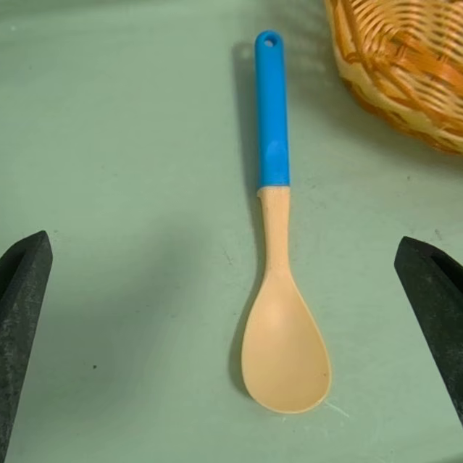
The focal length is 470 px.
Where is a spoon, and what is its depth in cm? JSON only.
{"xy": [285, 356], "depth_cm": 21.6}
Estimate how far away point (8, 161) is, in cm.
22.2
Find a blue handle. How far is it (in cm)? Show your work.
Pixel: (269, 44)
Edge pixels: (269, 30), (274, 185)
Size in the image = sqrt((274 - 269)^2 + (185 - 30)^2) = 155 px
Actual size ≈ 7.8 cm
Depth = focal length * actual size / size in the image = 470 * 7.8 / 155 = 23.7 cm
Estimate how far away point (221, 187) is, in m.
0.232
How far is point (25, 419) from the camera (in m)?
0.205
